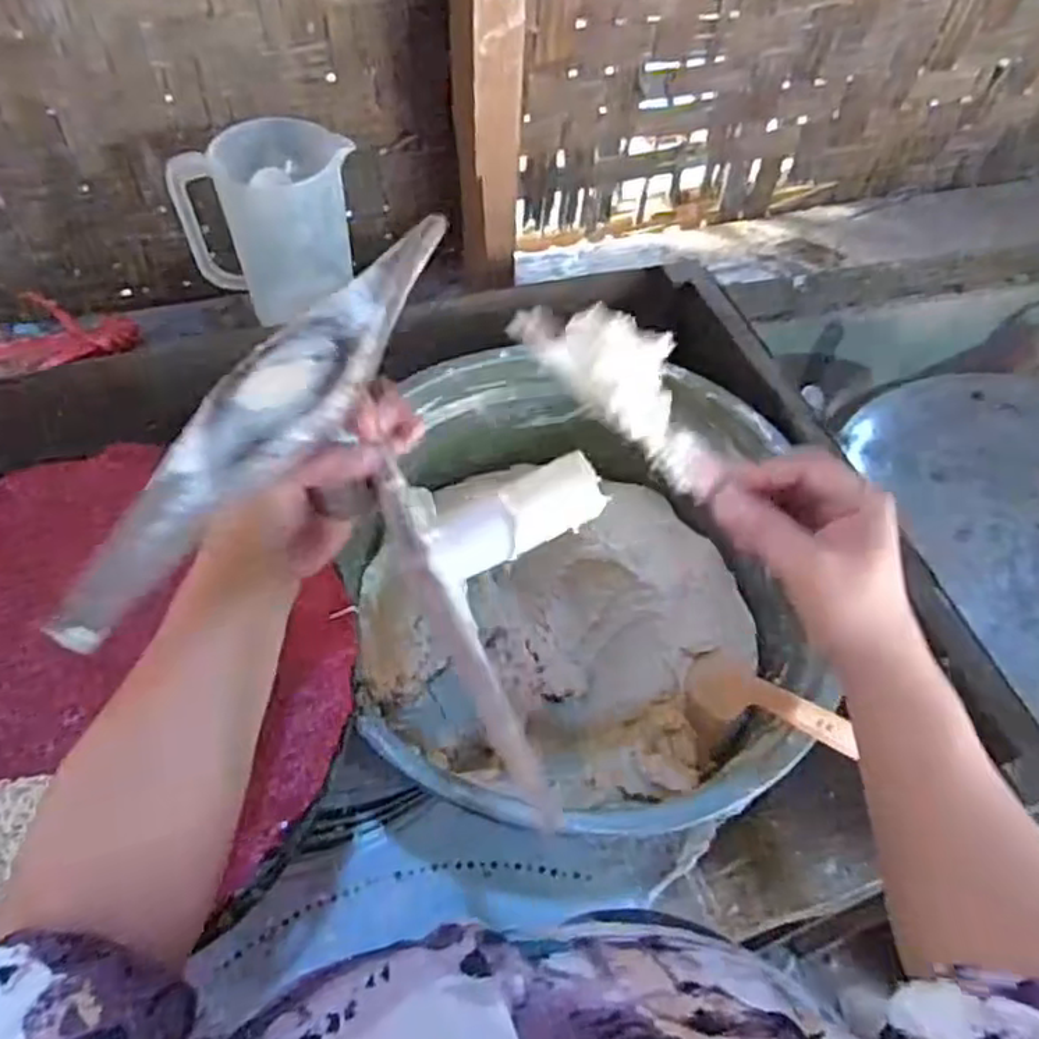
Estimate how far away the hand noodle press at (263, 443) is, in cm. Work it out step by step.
Edge pixels: (428, 216), (551, 824)
Real size ≈ 30.2 cm
Size in the image = √((551 − 428)² + (824 − 216)²) = 620 px
Focal length ≈ 820 px
Depth = focal length × real size ÷ size in the image = 820 × 30.2 ÷ 620 = 39.9 cm
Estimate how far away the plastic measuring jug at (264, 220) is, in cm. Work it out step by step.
Edge pixels: (264, 117), (264, 327)
Real size ≈ 19.4 cm
Size in the image = 327 − 117 = 210 px
Depth = focal length × real size ÷ size in the image = 820 × 19.4 ÷ 210 = 75.8 cm
